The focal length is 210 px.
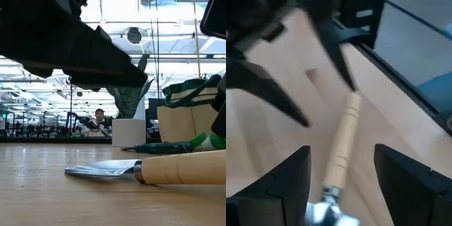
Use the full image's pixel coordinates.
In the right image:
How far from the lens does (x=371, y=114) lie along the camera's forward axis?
223 mm

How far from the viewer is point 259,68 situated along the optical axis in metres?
0.163

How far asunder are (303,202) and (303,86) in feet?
0.617

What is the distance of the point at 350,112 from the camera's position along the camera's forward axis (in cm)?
20.7

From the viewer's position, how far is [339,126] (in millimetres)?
200

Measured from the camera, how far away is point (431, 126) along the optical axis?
0.213 m

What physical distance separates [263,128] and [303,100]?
2.20 inches

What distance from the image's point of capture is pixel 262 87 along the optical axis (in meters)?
0.151

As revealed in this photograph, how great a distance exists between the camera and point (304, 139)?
0.198m

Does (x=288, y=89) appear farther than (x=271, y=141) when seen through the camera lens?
Yes

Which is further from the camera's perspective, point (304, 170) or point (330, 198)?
point (330, 198)

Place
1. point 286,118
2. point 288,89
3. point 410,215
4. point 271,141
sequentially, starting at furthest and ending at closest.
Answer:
point 288,89 > point 286,118 > point 271,141 > point 410,215

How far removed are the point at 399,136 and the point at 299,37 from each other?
9.20 inches

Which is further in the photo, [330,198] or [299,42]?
[299,42]

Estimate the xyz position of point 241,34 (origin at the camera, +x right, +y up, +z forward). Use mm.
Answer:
(-71, 57, 145)

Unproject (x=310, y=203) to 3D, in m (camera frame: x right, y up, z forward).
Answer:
(-0.022, -0.070, 0.157)

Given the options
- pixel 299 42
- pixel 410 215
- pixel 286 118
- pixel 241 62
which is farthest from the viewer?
pixel 299 42

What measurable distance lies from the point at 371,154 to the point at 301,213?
0.119 m

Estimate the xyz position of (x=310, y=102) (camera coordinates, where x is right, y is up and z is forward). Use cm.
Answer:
(-3.4, 1.2, 23.4)

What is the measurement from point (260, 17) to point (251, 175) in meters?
0.127

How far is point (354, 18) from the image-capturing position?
1.726ft

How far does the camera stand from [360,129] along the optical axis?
20.8 cm

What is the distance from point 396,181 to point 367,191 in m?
0.090
